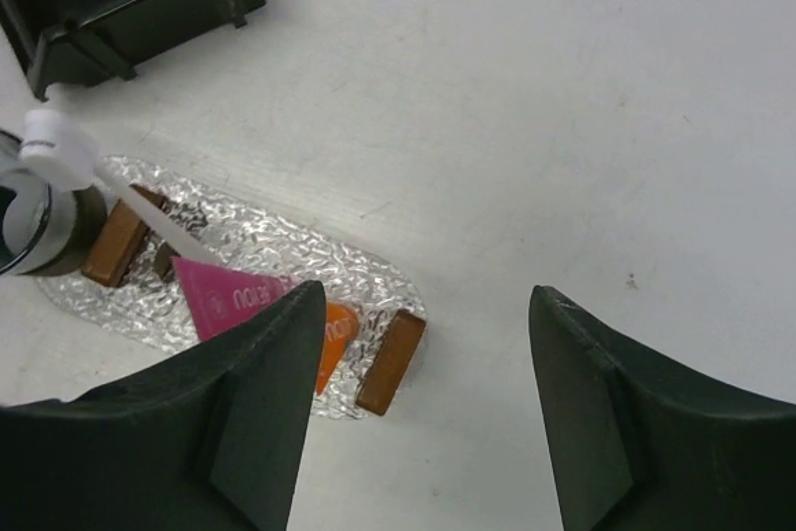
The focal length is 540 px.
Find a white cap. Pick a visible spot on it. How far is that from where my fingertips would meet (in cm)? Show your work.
Where the fingertips would meet: at (425, 296), depth ~ 14.9 cm
White cap: at (59, 151), depth ~ 20.3 cm
Forward = object depth - fingertip depth = 20.3 - 14.9 = 5.4 cm
Right of the fingertips ~ -14.0 cm
Down from the fingertips ~ -4.8 cm
Distance = sqrt(forward**2 + right**2 + down**2) = sqrt(5.4**2 + (-14.0)**2 + (-4.8)**2) = 15.8 cm
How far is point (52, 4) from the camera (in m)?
0.397
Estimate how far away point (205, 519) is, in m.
0.073
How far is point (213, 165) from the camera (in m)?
0.395
